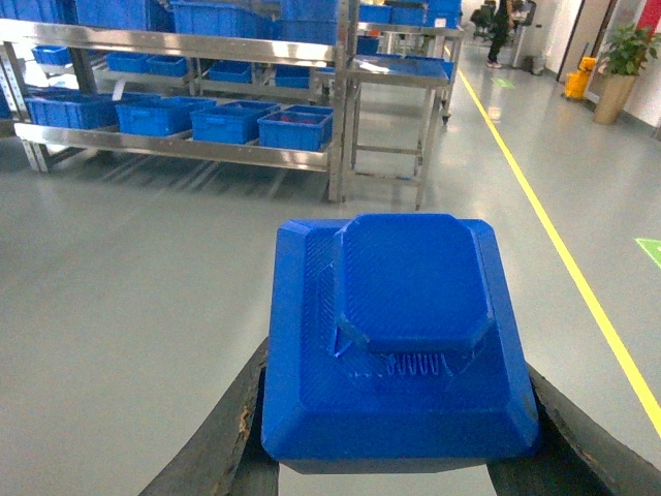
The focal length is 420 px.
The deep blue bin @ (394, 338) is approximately 44 millimeters in width.
